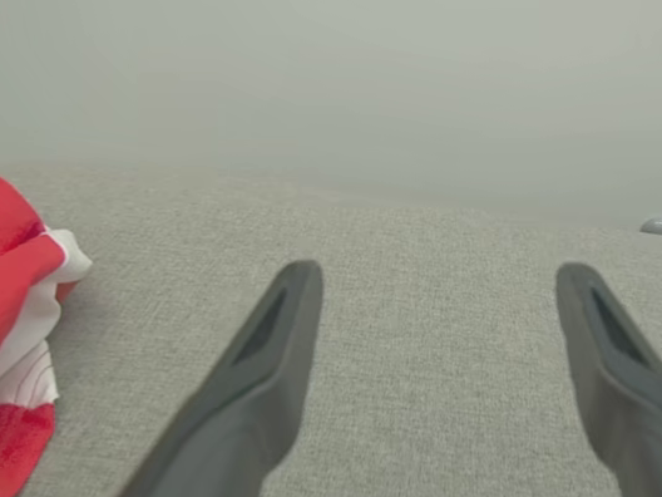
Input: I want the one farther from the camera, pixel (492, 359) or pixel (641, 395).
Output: pixel (492, 359)
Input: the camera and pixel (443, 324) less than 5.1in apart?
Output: no
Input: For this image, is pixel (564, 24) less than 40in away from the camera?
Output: yes
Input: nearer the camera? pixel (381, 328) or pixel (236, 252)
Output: pixel (381, 328)
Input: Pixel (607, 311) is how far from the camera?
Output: 3.3in
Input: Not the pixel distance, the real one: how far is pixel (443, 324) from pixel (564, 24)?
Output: 17.1in
